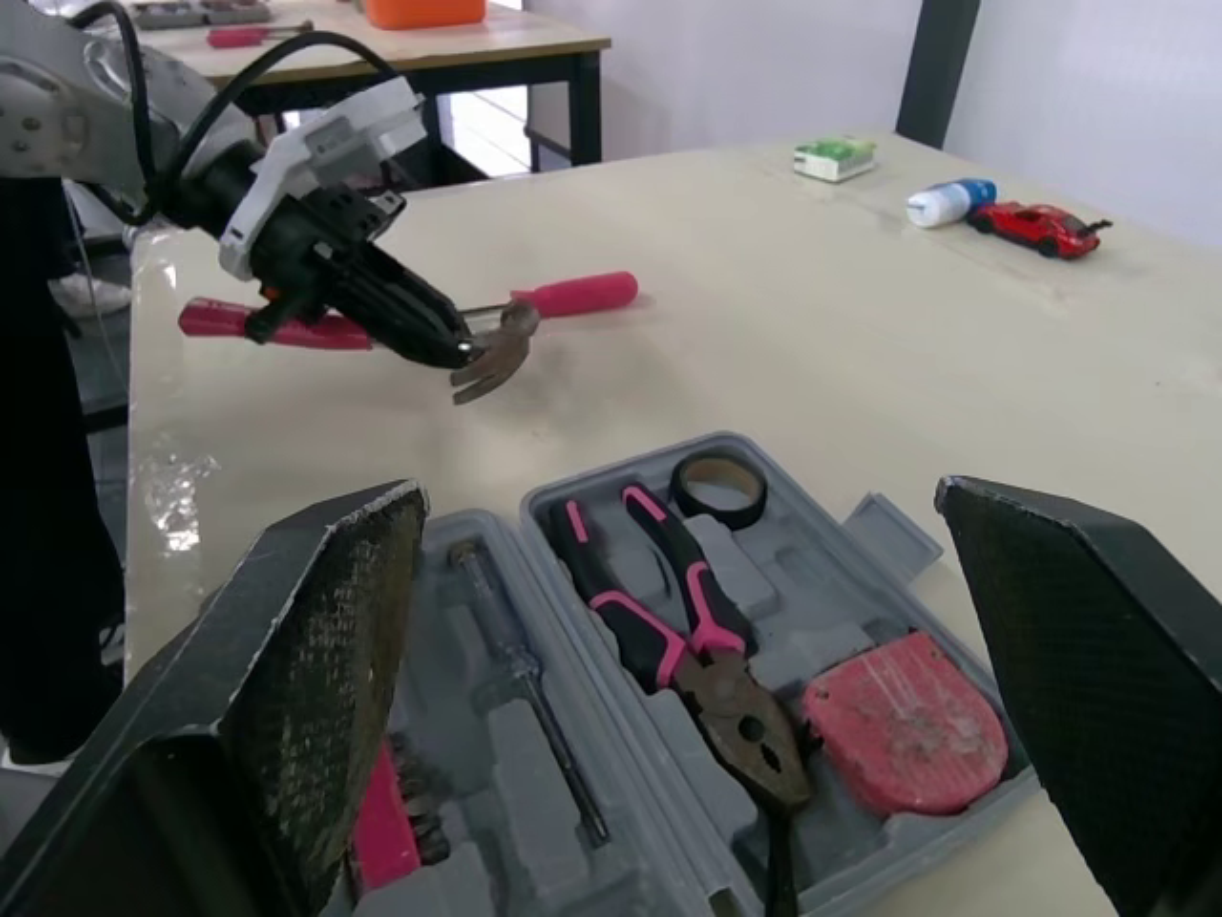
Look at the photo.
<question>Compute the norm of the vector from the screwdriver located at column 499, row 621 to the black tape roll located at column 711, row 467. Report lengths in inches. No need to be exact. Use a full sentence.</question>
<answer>The segment joining the screwdriver located at column 499, row 621 and the black tape roll located at column 711, row 467 has a length of 5 in.</answer>
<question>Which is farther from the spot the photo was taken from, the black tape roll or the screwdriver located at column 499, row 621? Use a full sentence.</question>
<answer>Of the black tape roll and the screwdriver located at column 499, row 621, the one sitting further away is the black tape roll.</answer>
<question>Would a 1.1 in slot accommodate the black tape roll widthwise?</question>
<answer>no</answer>
